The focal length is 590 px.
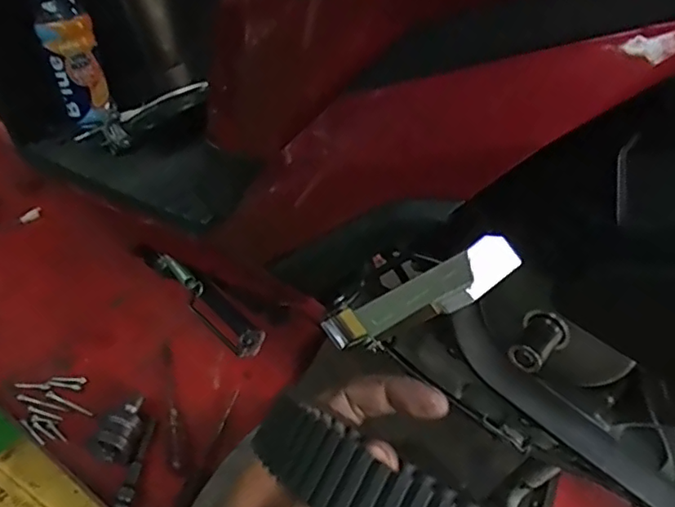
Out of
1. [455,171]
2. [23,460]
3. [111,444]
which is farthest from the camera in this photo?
[23,460]

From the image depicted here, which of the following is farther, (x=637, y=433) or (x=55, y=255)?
(x=55, y=255)

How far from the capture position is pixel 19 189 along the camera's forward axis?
3.302 ft

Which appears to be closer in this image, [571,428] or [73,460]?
[571,428]

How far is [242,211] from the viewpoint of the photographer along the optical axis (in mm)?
443

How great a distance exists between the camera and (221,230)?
1.503 ft

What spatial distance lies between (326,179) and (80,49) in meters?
0.45

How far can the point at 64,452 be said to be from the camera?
2.276 ft

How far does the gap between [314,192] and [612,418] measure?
0.29 metres

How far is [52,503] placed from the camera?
0.77m

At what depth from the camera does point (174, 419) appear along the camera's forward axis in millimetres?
699

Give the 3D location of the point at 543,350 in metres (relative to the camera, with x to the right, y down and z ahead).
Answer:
(0.142, 0.067, 0.411)

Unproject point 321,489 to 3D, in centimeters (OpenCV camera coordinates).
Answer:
(-0.5, 6.9, 17.0)

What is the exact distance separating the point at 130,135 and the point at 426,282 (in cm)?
51.1

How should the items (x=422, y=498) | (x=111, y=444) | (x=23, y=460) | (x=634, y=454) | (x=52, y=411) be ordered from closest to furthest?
(x=422, y=498), (x=634, y=454), (x=111, y=444), (x=52, y=411), (x=23, y=460)

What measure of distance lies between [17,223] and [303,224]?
0.80m

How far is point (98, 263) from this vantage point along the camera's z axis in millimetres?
996

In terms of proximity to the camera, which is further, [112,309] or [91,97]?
[112,309]

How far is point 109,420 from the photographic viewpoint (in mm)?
649

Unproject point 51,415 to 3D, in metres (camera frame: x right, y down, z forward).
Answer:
(-0.359, 0.203, 0.716)

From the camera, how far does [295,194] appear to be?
43.3 cm

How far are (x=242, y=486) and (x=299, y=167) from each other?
0.749 feet

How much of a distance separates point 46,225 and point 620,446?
977mm
